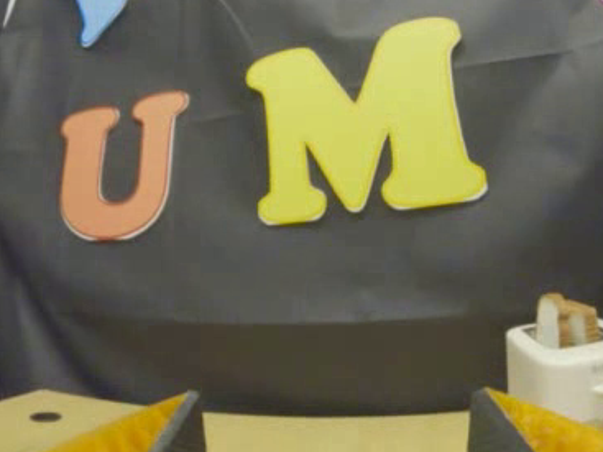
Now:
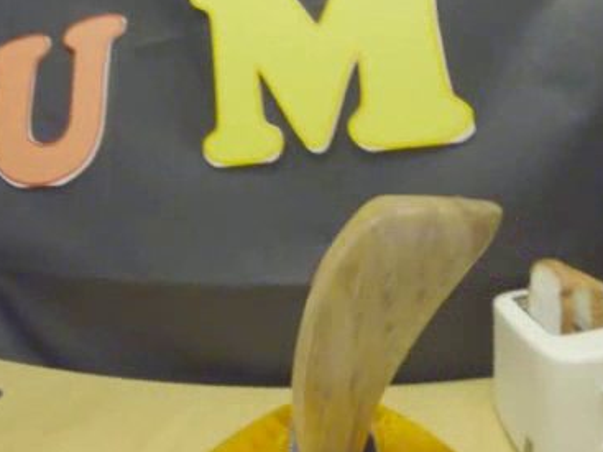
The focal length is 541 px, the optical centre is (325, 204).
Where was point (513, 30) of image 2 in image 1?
[518, 103]
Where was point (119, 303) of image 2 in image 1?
[176, 343]
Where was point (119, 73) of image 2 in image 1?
[182, 144]
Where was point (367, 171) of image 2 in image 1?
[397, 226]
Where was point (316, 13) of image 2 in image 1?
[353, 94]
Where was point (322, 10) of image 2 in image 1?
[358, 91]
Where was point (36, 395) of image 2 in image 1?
[92, 419]
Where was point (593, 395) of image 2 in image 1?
[585, 394]
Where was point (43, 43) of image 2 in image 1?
[113, 115]
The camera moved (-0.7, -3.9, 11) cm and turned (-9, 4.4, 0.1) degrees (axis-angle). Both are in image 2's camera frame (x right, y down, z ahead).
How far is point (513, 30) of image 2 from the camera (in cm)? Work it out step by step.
In image 1: (518, 103)
Lens distortion: too large to triangulate
Depth ≈ 56.8 cm
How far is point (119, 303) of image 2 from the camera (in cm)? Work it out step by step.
In image 1: (176, 343)
Lens distortion: too large to triangulate
Depth ≈ 75.8 cm
